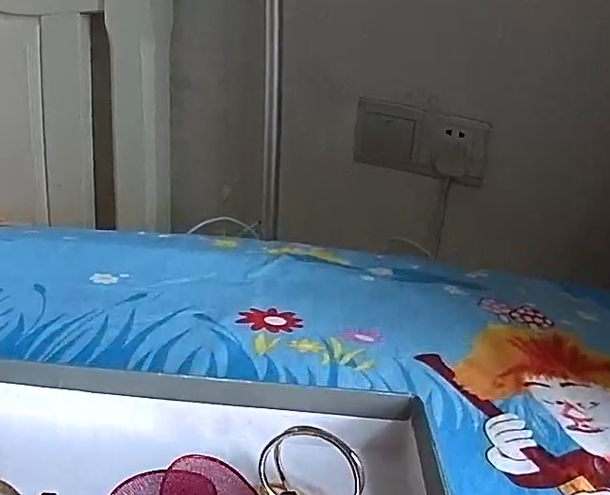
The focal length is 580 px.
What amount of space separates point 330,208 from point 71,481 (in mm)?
648

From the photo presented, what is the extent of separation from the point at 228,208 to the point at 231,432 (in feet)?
2.077

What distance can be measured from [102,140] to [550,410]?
751mm

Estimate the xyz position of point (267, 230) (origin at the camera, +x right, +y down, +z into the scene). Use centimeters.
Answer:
(-4.9, -2.2, 77.7)

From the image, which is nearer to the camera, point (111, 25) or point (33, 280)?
point (33, 280)

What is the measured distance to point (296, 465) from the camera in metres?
0.239

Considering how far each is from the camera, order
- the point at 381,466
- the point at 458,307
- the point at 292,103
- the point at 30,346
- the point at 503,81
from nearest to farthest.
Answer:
the point at 381,466 → the point at 30,346 → the point at 458,307 → the point at 503,81 → the point at 292,103

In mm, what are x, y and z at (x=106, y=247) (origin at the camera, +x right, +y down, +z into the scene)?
(-159, -3, 453)

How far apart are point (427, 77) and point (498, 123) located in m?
0.108

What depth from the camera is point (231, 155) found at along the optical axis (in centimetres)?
83.5

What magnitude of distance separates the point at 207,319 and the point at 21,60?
2.199ft

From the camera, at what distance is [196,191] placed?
86.3 centimetres

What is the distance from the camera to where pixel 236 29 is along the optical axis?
0.777 m

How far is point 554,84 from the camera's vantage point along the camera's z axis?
0.705 metres

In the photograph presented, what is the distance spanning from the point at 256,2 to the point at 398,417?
2.167 ft

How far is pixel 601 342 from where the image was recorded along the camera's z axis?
413 mm

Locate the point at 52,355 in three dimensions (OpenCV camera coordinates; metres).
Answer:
(-0.144, 0.060, 0.308)

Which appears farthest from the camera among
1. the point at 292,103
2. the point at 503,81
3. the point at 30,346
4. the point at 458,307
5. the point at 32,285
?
the point at 292,103

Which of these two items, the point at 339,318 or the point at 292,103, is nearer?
the point at 339,318

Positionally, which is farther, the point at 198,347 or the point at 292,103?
the point at 292,103

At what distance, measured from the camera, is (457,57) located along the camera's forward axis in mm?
727

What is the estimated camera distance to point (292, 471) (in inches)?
9.24

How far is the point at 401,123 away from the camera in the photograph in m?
0.769
